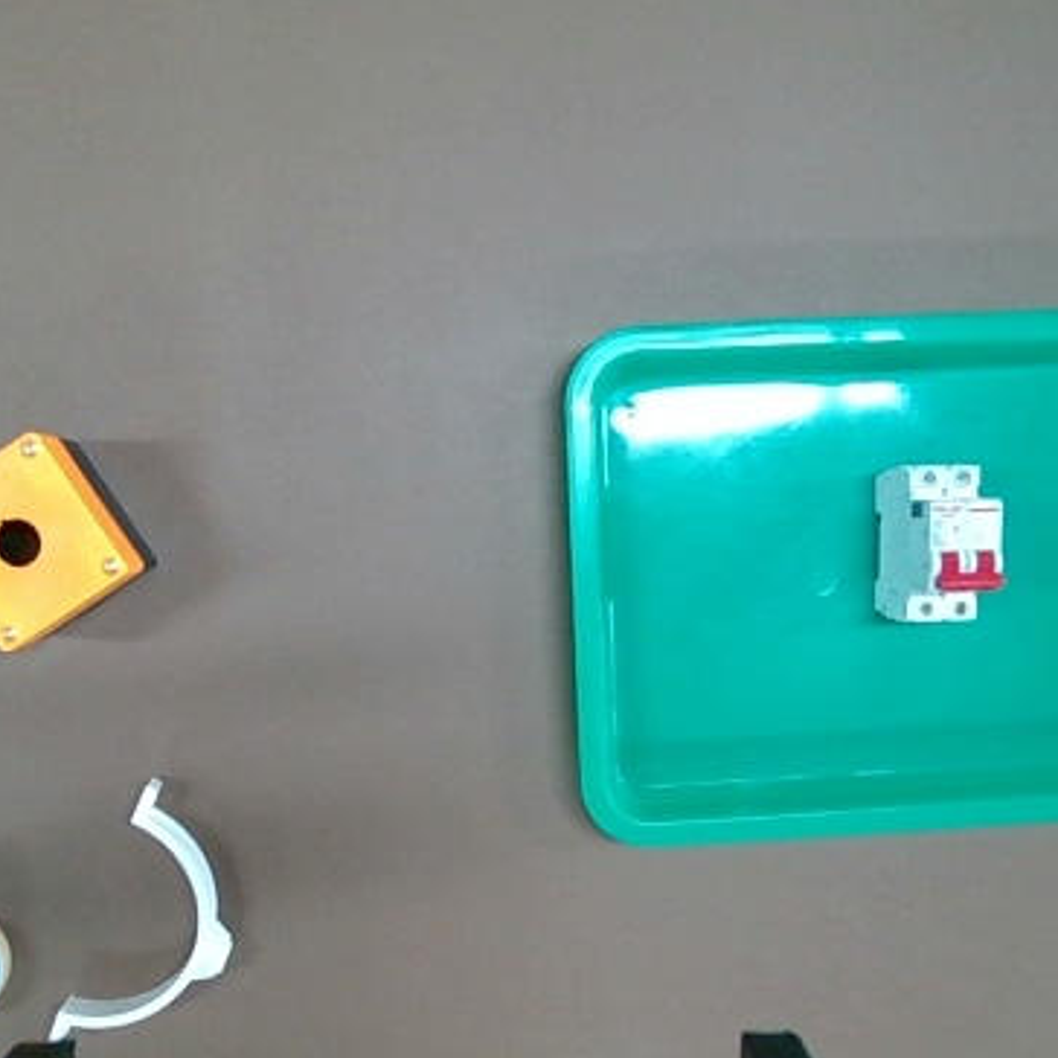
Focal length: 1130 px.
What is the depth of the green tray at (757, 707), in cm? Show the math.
Actual size ≈ 26.4 cm
Edges: (884, 317), (908, 831)
Size in pixels = sqrt((908 - 884)^2 + (831 - 317)^2) = 515 px
Distance from the camera = focal length * actual size / size in pixels = 1130 * 26.4 / 515 = 57.9 cm
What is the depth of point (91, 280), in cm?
56.5
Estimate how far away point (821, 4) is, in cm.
56.4
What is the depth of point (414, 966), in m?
0.617
